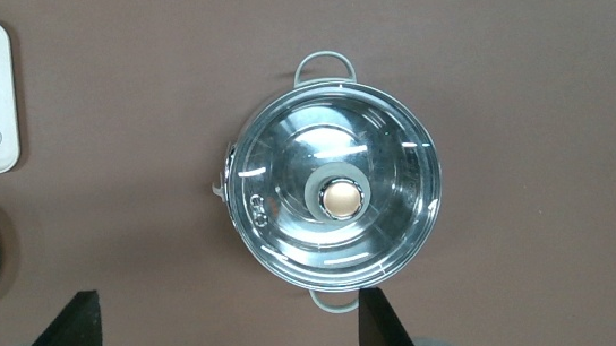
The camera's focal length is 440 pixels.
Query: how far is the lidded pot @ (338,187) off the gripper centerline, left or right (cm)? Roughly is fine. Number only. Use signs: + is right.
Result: +9
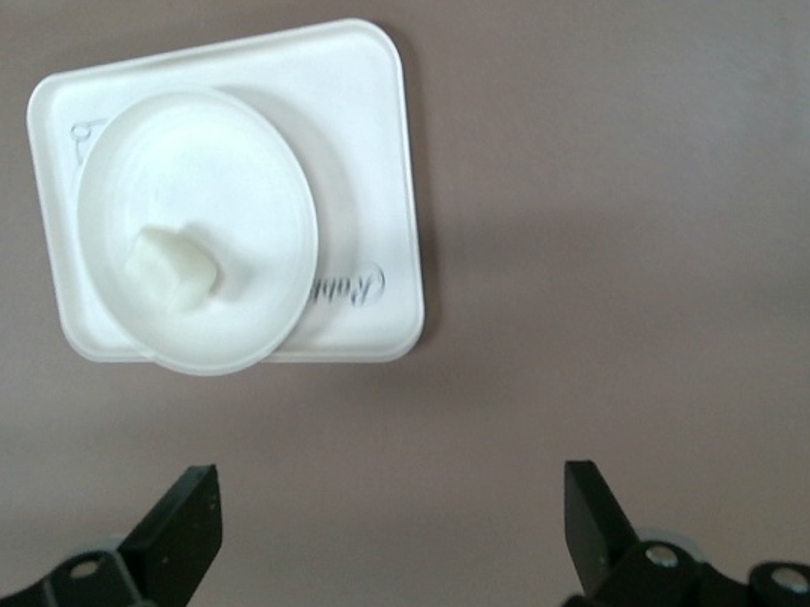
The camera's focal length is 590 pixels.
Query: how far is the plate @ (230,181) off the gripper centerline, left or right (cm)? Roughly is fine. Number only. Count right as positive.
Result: -13
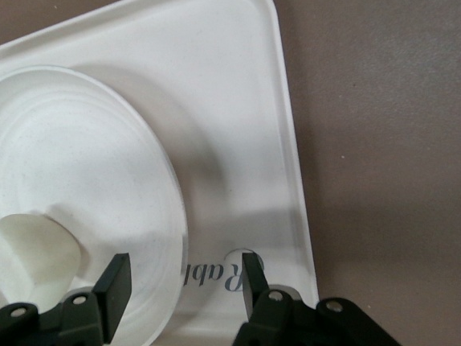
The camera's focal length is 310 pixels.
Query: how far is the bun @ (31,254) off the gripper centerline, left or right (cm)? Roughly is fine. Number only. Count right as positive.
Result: -10
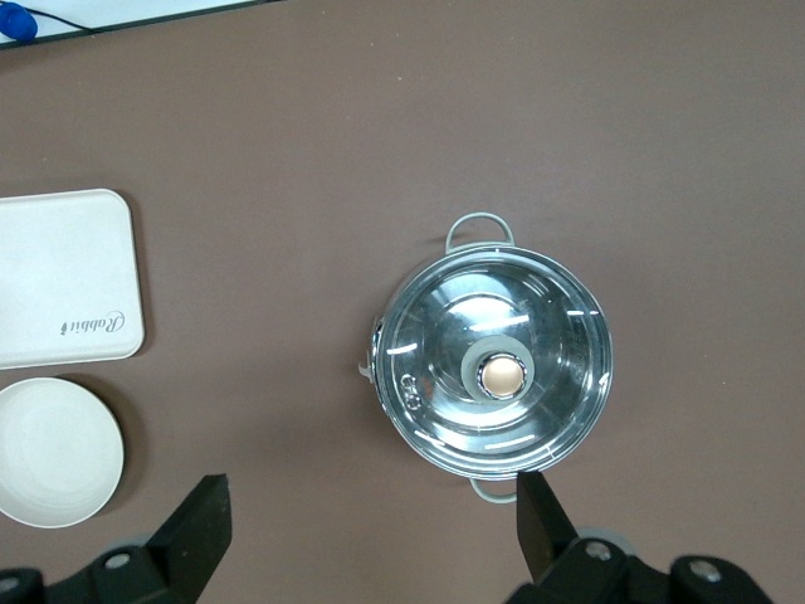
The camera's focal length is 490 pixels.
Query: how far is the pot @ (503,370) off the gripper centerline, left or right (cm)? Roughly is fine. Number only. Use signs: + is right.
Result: +10
